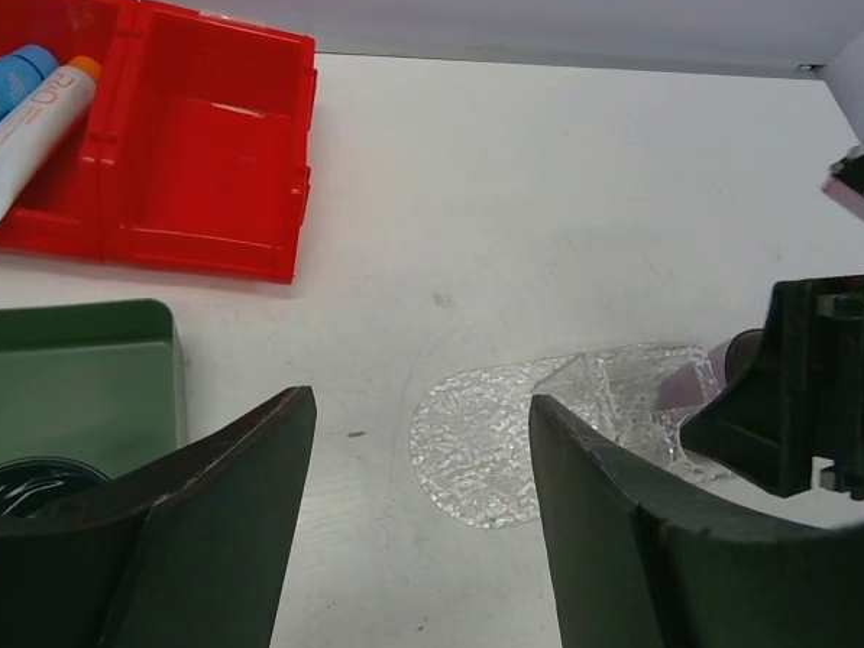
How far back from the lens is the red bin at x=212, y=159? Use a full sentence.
The red bin at x=212, y=159 has a depth from the camera of 44.3 cm.

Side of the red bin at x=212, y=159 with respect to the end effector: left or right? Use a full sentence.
To center on the red bin at x=212, y=159, the arm must translate left.

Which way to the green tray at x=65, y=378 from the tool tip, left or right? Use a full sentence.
Compared with the jaws, the green tray at x=65, y=378 is off to the left.

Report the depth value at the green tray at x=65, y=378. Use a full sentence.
The distance between the lens and the green tray at x=65, y=378 is 35.6 cm.

